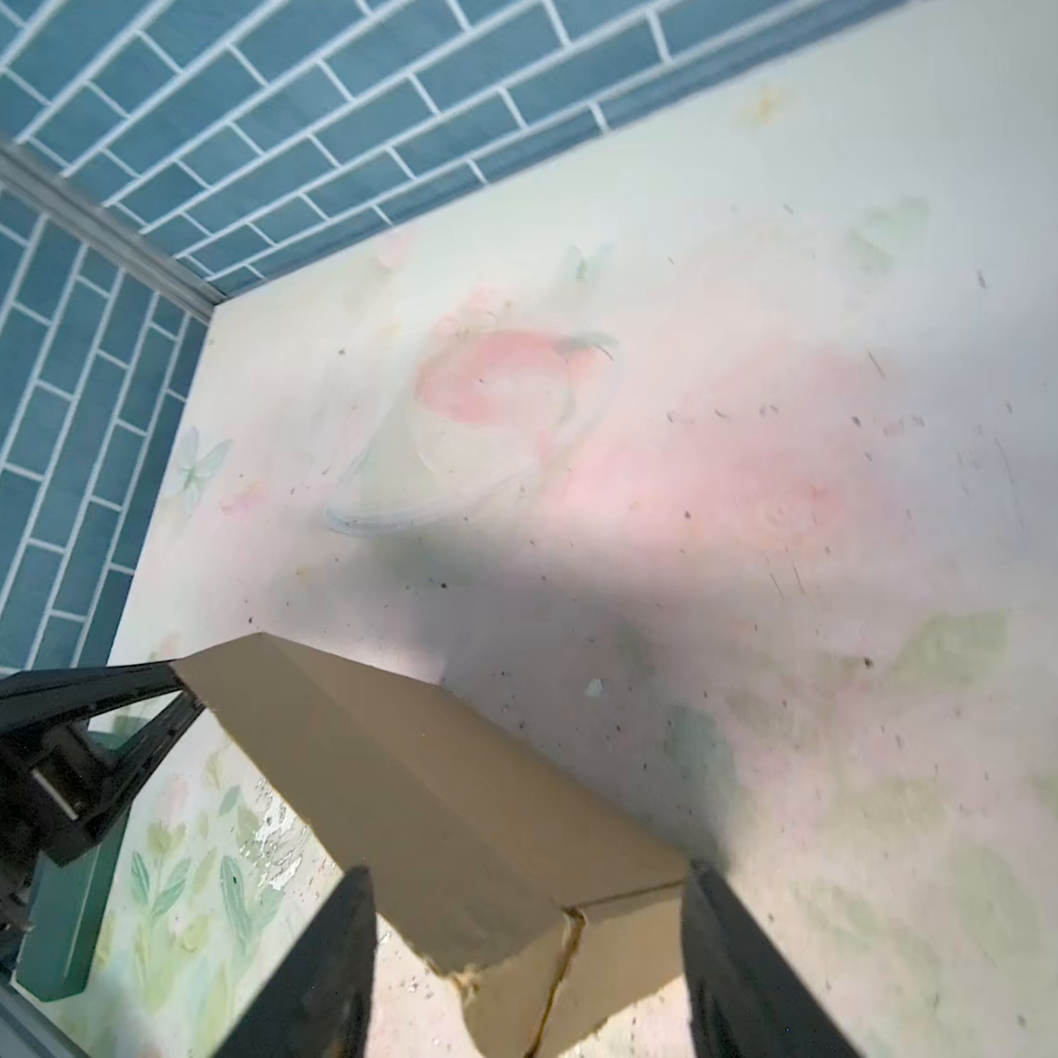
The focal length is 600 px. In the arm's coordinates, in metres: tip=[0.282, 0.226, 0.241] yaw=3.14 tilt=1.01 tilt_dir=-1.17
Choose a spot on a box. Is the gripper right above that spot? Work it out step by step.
Box: pixel (437, 796)
Spot straight below the gripper: (781, 859)
Gap right in the image ~ -0.078 m
Gap up in the image ~ 0.020 m
Image right, in the arm's axes = (cos(yaw), sin(yaw)) = (cos(3.14), sin(3.14)) = (-1.000, 0.002)
Image up, in the arm's axes = (-sin(yaw), cos(yaw)) = (-0.002, -1.000)
Move = gap right * image right + gap up * image up = -0.078 * (-1.000, 0.002) + 0.020 * (-0.002, -1.000) = (0.078, -0.020) m
New position = tip + move = (0.282, 0.226) + (0.078, -0.020) = (0.360, 0.206) m
Distance to move = sqrt(0.078**2 + (-0.020)**2) = 0.081 m
Lined up (within 0.02 m)? 0.081 >= 0.02, so no
